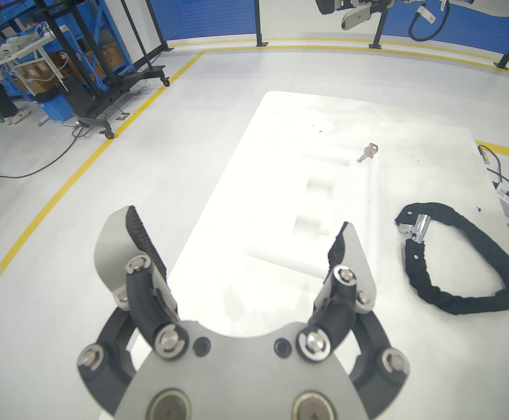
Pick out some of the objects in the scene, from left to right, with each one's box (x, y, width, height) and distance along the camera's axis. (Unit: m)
- blue metal shelf: [2, 0, 132, 100], 1.947 m
- black metal rolling stand: [34, 0, 136, 139], 1.649 m
- blue plastic bin: [37, 94, 36, 27], 1.943 m
- cardboard box: [68, 42, 56, 41], 2.191 m
- white foam tray: [168, 91, 341, 329], 0.317 m

